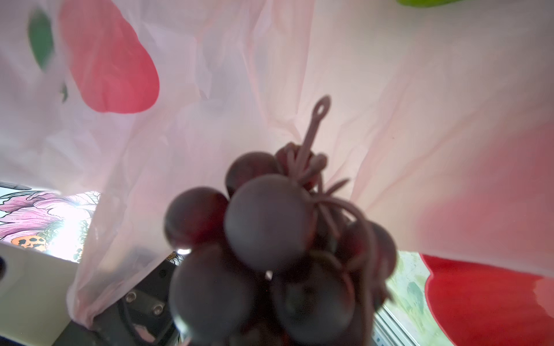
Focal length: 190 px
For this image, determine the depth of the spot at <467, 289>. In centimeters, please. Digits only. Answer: 18.4
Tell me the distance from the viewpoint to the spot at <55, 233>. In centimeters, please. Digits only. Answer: 51.6
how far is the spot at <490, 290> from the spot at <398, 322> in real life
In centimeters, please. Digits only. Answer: 19.9
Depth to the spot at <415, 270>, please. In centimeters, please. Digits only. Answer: 26.5
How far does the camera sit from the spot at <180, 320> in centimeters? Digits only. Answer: 5.5
